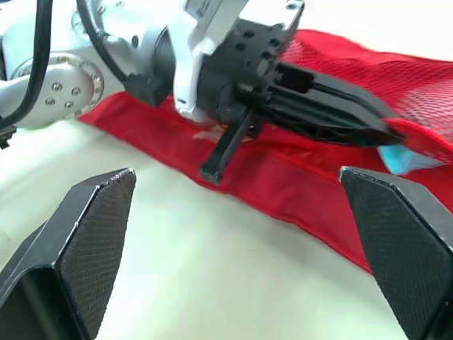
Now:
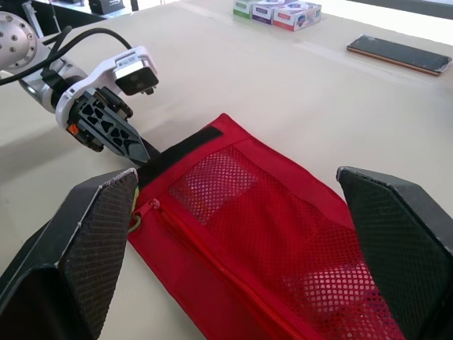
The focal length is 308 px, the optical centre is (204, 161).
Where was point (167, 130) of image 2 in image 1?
hidden
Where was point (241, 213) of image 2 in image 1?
hidden
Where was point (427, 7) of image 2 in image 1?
out of view
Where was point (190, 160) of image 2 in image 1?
hidden
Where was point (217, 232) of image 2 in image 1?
hidden
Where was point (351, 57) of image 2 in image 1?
out of view
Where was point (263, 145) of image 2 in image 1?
hidden
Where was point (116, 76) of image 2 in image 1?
moved
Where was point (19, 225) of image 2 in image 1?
out of view
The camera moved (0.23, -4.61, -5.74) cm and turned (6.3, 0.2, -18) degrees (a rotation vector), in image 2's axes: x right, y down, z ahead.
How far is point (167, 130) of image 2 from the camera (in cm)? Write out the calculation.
Same point in image 1: hidden, so can't triangulate
Depth ~ 39.1 cm
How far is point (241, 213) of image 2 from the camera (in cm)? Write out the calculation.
Same point in image 1: hidden, so can't triangulate
Depth ~ 28.9 cm
